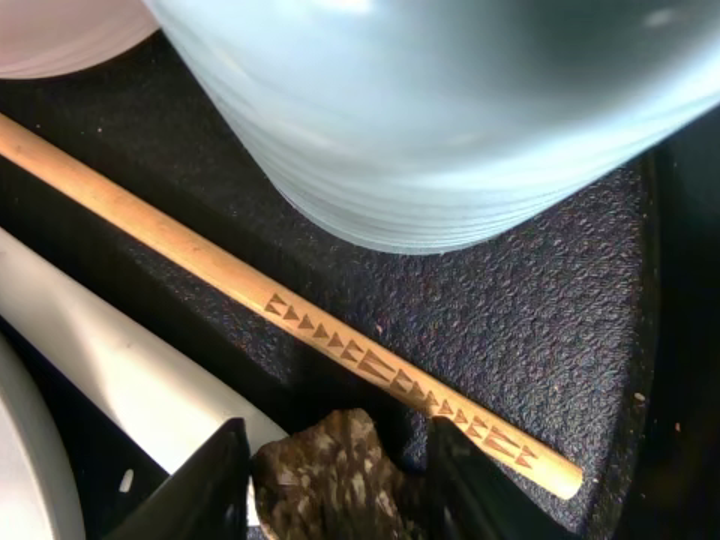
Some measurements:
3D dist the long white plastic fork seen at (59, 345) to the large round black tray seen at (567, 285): 11.0 centimetres
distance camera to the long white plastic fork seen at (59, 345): 10.4 centimetres
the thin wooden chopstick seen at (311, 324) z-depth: 10.4 centimetres
